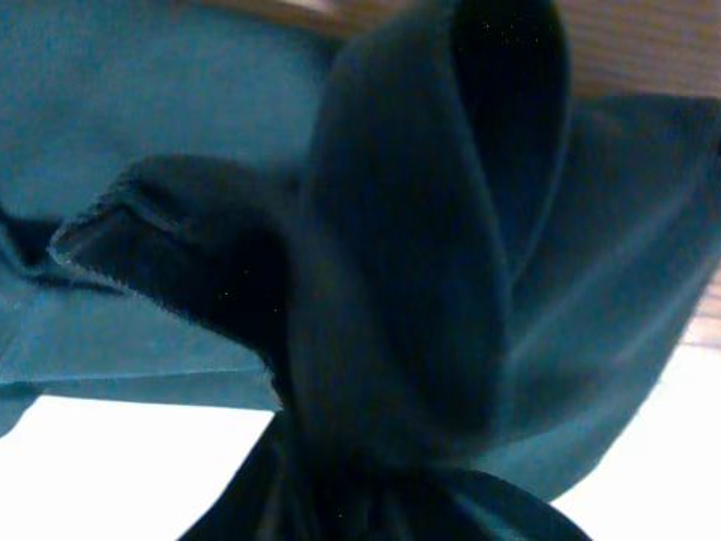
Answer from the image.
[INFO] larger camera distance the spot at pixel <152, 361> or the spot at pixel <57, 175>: the spot at pixel <152, 361>
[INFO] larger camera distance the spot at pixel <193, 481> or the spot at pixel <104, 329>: the spot at pixel <193, 481>
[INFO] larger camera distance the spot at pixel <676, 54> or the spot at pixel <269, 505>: the spot at pixel <676, 54>
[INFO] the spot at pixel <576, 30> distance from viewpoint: 14.6 cm
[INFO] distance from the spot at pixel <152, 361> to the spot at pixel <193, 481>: 8.9 cm
